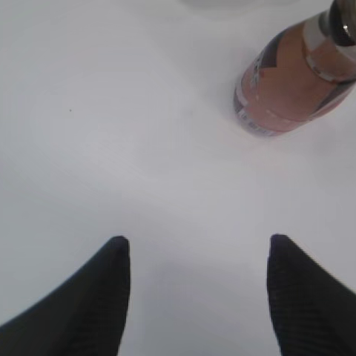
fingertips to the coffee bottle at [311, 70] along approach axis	8.7 cm
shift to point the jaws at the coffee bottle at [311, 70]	5.6 cm to the right and 5.2 cm up
